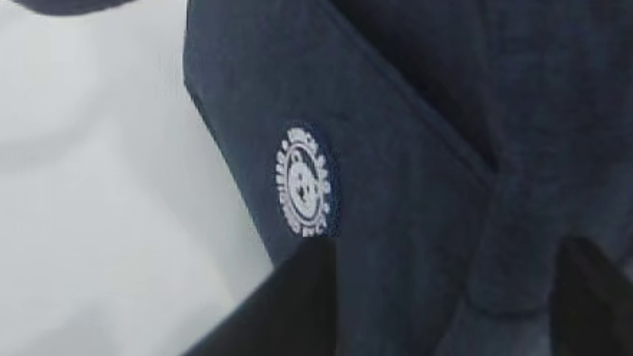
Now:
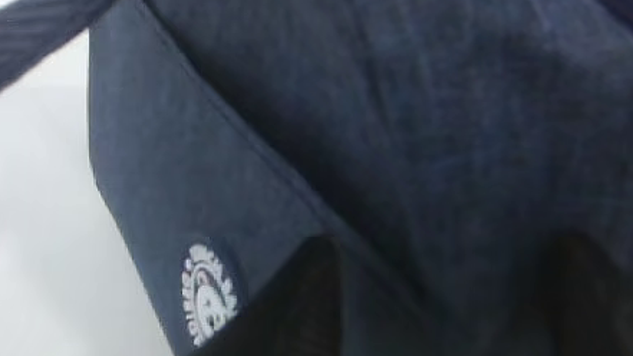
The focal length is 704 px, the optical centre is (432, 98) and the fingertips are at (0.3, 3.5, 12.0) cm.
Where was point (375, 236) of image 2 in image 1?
[454, 119]
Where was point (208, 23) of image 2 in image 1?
out of view
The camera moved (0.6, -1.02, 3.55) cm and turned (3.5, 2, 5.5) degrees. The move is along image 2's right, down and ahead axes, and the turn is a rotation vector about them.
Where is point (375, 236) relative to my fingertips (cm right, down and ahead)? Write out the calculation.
Same point in image 1: (454, 119)
Lens distortion: small
With the camera's turn undone = (454, 119) rotated by (-3.5, -2, -5.5) degrees = (433, 161)
Parallax in y = 161 - 236 = -75 px
Pixels from centre = 161 - 98 = 63 px
Depth = (focal length * move down - pixels from centre * move ahead) / parallax = (704 * (-1.02) - 63 * 3.55) / (-75) = (-718.08 - 223.65) / (-75) = -941.73 / (-75) = 12.6 cm
Right of the camera = (x - centre x) * depth / focal length = (375 - 432) * 12.6 / 704 = -1.0 cm
Down from the camera = (y - centre y) * depth / focal length = (236 - 98) * 12.6 / 704 = 2.5 cm
From the fingertips = (right, down, depth) - fingertips = (-1.0, 2.5, 12.6) - (0.3, 3.5, 12.0) = (-1.3, -1.0, 0.6) cm
Between the fingers? maybe
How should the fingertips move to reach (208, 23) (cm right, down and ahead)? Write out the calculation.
Same point in image 1: out of view, so can't triangulate
Depth ≈ 15.2 cm
Right of the camera = (x - centre x) * depth / focal length = (208 - 432) * 15.2 / 704 = -4.8 cm
Down from the camera = (y - centre y) * depth / focal length = (23 - 98) * 15.2 / 704 = -1.6 cm
From the fingertips = (right, down, depth) - fingertips = (-4.8, -1.6, 15.2) - (0.3, 3.5, 12.0) = (-5.1, -5.1, 3.2) cm
Between the fingers? no
